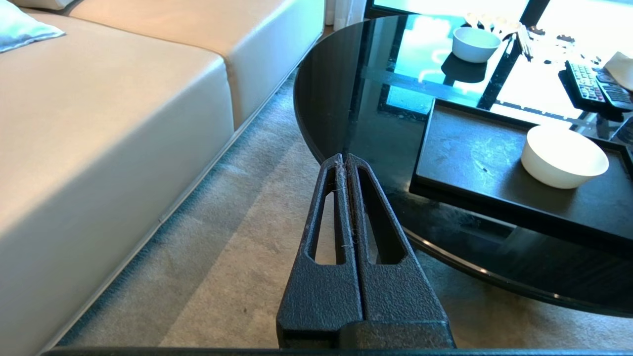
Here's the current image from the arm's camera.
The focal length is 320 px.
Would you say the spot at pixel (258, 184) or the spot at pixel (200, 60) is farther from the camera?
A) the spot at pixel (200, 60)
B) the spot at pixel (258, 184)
B
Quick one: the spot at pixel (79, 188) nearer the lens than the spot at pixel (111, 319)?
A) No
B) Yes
B
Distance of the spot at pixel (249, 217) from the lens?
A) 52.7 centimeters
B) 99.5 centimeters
B
